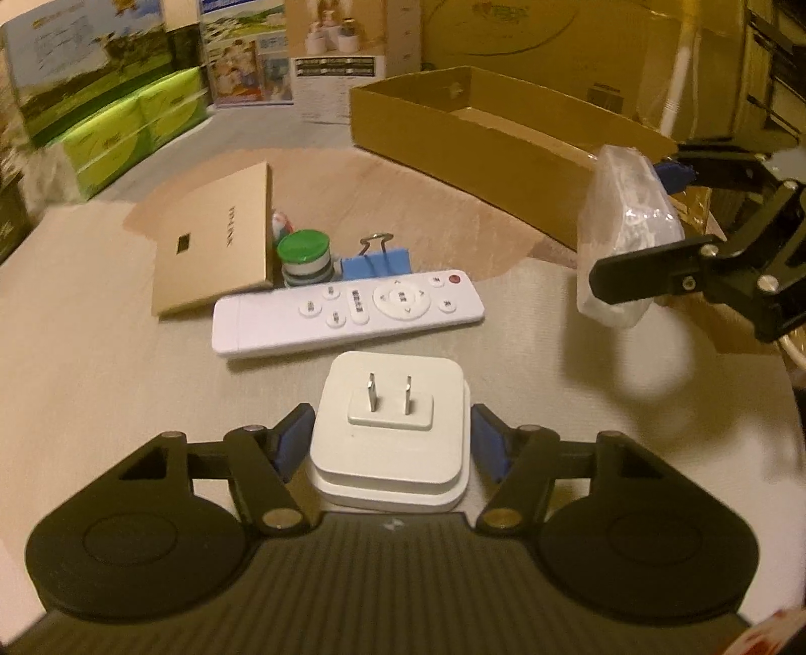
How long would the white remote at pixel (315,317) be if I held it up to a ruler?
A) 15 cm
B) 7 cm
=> A
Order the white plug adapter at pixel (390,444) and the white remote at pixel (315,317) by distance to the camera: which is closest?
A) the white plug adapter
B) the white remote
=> A
